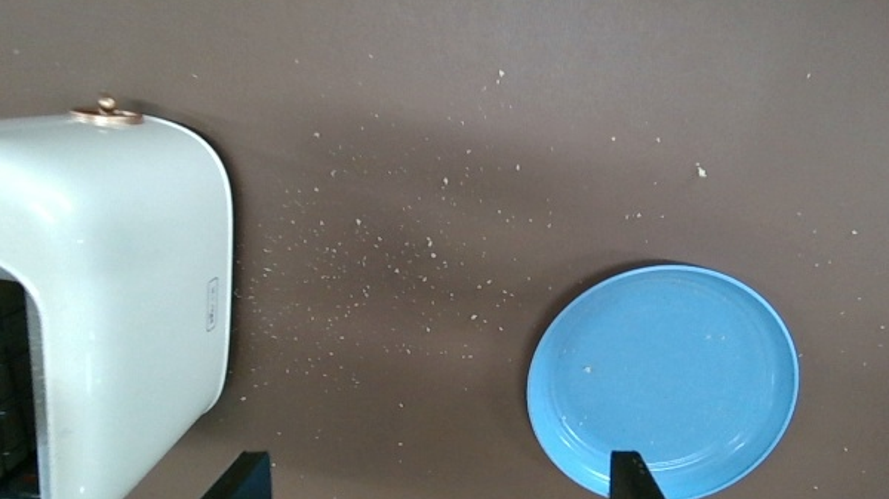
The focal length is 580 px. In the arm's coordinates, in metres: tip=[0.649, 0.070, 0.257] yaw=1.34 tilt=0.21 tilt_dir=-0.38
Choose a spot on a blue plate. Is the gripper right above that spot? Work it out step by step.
Blue plate: pixel (670, 362)
Where the gripper would land: (476, 224)
Gap right in the image ≈ 0.145 m
Gap up in the image ≈ -0.108 m
Image right, in the arm's axes = (cos(yaw), sin(yaw)) = (cos(1.34), sin(1.34)) = (0.229, 0.973)
Image up, in the arm's axes = (-sin(yaw), cos(yaw)) = (-0.973, 0.229)
Move = gap right × image right + gap up × image up = 0.145 × (0.229, 0.973) + (-0.108) × (-0.973, 0.229) = (0.138, 0.116) m
Target = tip + move = (0.649, 0.070) + (0.138, 0.116) = (0.787, 0.186) m
Distance to move = √(0.138² + 0.116²) = 0.180 m
Lined up (within 0.02 m)? 0.180 ≥ 0.02, so no
